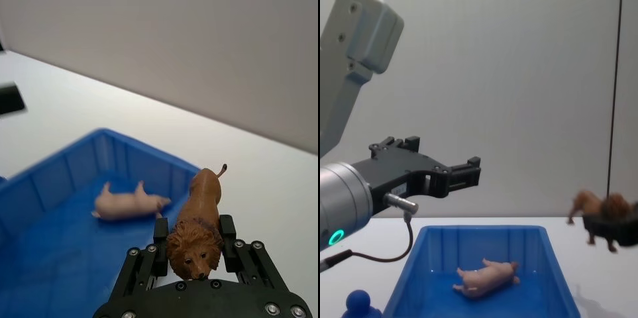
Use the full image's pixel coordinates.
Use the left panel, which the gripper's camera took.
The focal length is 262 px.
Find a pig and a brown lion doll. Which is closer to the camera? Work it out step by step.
Pig: pixel (130, 205), depth ≈ 32.4 cm
Brown lion doll: pixel (197, 219), depth ≈ 15.4 cm
Depths: 15.4 < 32.4
Closer to the camera: brown lion doll
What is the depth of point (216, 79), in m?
0.51
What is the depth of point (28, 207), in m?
0.30
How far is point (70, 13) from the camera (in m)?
0.61
